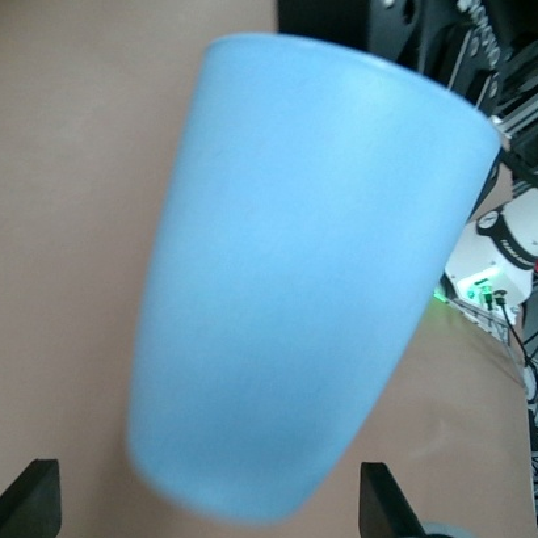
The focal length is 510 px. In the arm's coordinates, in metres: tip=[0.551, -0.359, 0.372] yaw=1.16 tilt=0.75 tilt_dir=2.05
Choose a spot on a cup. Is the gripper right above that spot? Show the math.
Cup: at (306, 274)
Where the gripper would land: (200, 473)
Error right in the image ≈ 0.005 m
Error up in the image ≈ 0.049 m
Image right, in the arm's axes = (cos(yaw), sin(yaw)) = (cos(1.16), sin(1.16)) = (0.399, 0.917)
Image up, in the arm's axes = (-sin(yaw), cos(yaw)) = (-0.917, 0.399)
Move = error right * image right + error up * image up = 0.005 * (0.399, 0.917) + 0.049 * (-0.917, 0.399) = (-0.043, 0.024) m
Target = tip + move = (0.551, -0.359) + (-0.043, 0.024) = (0.508, -0.335) m
Distance to move = sqrt((-0.043)^2 + 0.024^2) = 0.049 m
Lined up (within 0.02 m)? 0.049 >= 0.02, so no
